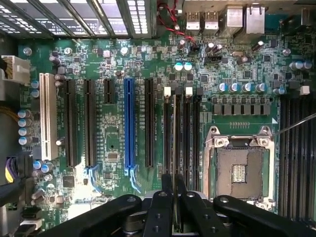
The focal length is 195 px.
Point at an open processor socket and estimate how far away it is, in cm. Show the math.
Position in the image: (239, 168)
Edges: (203, 168), (274, 168)
Apparent size = 274 - 203 = 71 px
Actual size ≈ 7.7 cm
Distance from the camera = focal length * actual size / apparent size = 195 * 7.7 / 71 = 21.1 cm
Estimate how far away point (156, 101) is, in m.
0.204
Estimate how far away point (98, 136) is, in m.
0.206
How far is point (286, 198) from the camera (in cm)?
21.0
